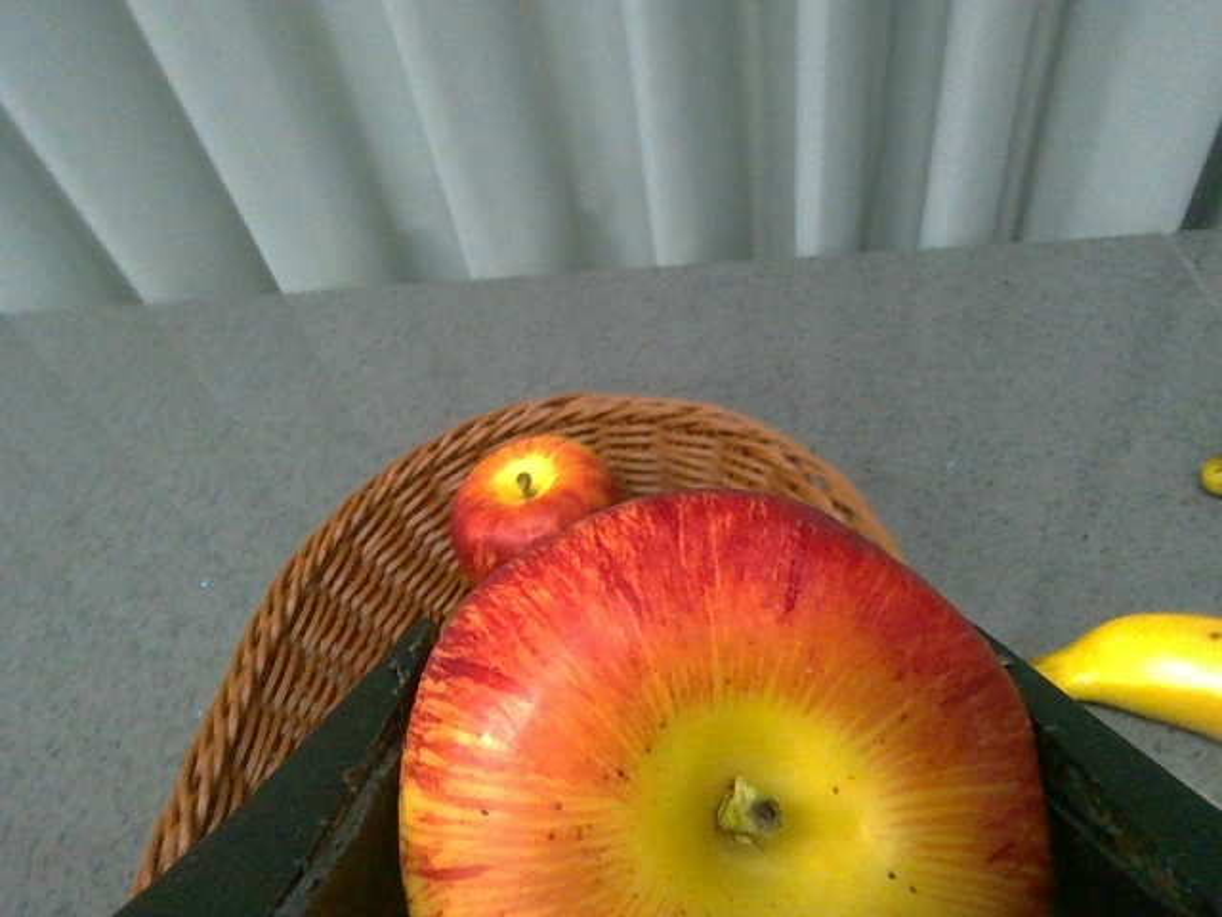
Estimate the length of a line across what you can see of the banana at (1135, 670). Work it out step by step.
Physical size ≈ 3.6 cm
Edge pixels: (1124, 709), (1152, 612)
Size in the image = √((1152 - 1124)² + (709 - 612)²) = 101 px
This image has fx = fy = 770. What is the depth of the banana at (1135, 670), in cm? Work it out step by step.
Depth = focal length × physical size / size in the image = 770 × 3.6 / 101 = 27.4 cm
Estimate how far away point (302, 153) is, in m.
0.528
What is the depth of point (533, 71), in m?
0.485
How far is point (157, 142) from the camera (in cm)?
56.3
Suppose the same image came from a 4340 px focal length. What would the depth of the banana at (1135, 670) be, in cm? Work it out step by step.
Depth = focal length × physical size / size in the image = 4340 × 3.6 / 101 = 154.7 cm
